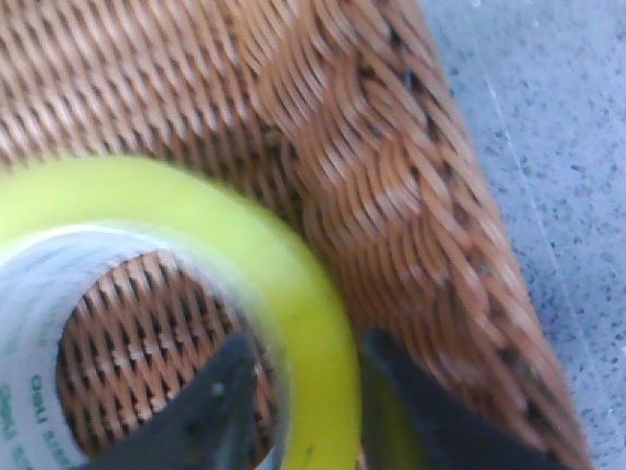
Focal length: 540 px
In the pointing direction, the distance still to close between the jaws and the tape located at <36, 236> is 1.3 cm.
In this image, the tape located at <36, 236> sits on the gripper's left.
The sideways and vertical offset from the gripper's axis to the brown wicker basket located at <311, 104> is 0.3 cm right and 5.4 cm up.
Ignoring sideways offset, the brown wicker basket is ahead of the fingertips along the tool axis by 6.2 cm.
